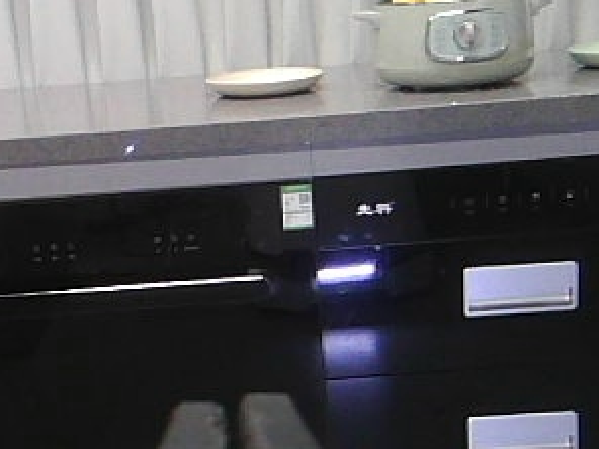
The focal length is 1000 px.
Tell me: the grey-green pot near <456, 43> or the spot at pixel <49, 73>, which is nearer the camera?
the grey-green pot near <456, 43>
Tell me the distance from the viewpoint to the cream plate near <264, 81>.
approximately 1.60m
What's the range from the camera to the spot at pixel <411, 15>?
approximately 1.49m
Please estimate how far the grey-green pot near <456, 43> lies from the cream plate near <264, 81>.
approximately 0.31m
